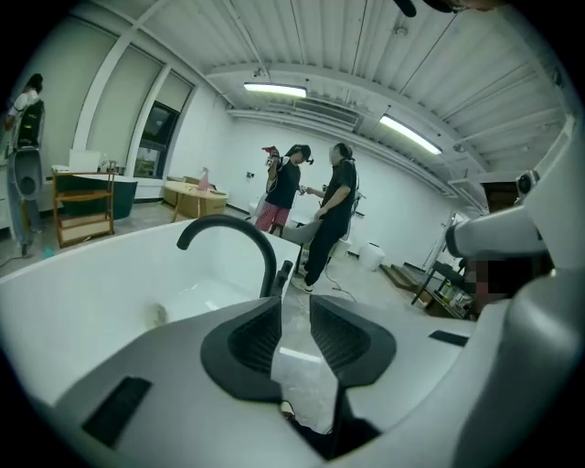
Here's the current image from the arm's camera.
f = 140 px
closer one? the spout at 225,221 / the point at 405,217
the spout at 225,221
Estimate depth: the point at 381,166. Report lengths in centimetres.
279 cm or so.
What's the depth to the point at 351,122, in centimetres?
Somewhere near 213 cm.
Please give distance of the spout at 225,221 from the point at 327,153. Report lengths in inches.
It's about 132 in.
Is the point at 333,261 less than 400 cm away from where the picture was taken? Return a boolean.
true
